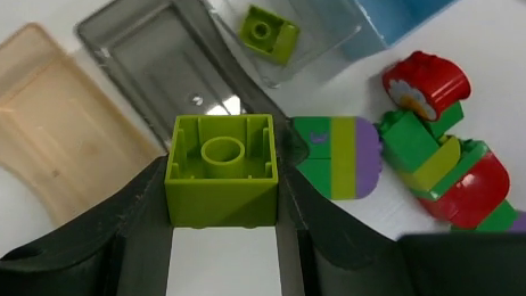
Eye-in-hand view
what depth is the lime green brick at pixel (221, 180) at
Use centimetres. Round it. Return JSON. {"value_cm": 12}
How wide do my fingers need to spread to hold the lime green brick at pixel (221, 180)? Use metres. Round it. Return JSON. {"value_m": 0.03}
